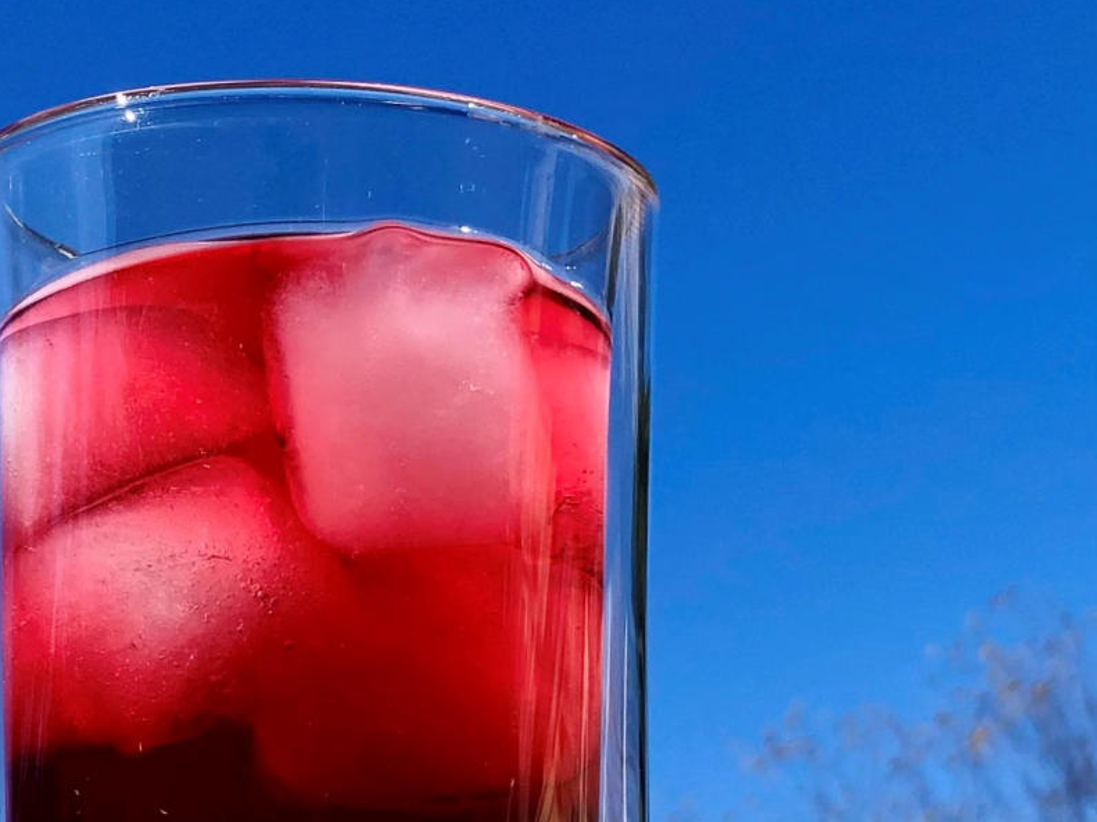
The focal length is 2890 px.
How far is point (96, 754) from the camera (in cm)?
29.3
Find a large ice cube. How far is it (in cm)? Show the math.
Position in the image: (437, 684)
Endpoints: (258, 742), (601, 628)
Apparent size = sqrt((601 - 258)^2 + (742 - 628)^2) = 361 px
True size: about 3.7 cm
Distance from the camera = focal length * true size / apparent size = 2890 * 3.7 / 361 = 29.6 cm
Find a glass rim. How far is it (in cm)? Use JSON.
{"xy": [319, 89], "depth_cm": 30.4}
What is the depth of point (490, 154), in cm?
31.0
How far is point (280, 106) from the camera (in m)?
0.304
